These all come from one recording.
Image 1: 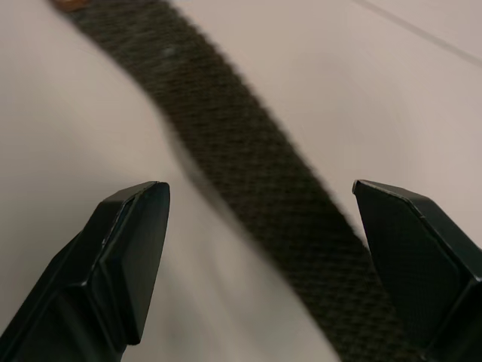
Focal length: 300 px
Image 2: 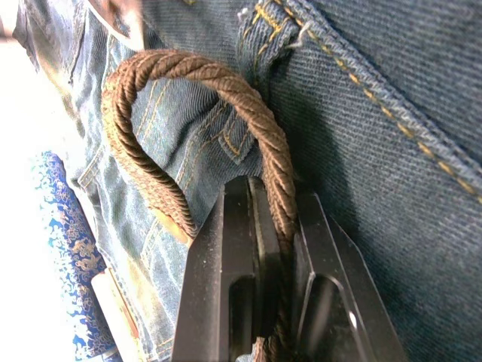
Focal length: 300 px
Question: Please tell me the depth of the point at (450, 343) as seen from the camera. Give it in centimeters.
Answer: Close to 6.8 centimeters.

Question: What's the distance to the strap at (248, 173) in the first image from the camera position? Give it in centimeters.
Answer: Maybe 10.5 centimeters.

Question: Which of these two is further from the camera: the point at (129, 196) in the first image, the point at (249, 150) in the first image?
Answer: The more distant is the point at (249, 150) in the first image.

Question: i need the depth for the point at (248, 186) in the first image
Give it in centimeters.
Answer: The point at (248, 186) in the first image sits about 10.5 centimeters away.

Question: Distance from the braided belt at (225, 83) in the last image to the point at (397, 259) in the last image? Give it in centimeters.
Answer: About 6.0 centimeters.

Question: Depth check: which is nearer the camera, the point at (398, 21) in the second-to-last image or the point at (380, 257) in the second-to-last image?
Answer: The point at (380, 257) in the second-to-last image, by the look of it.

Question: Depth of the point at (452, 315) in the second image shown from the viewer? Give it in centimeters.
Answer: 6.6 centimeters.

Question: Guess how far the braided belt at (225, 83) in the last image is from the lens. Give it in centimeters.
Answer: Maybe 6.6 centimeters.

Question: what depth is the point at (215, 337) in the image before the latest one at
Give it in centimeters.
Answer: Roughly 9.6 centimeters from the viewpoint.

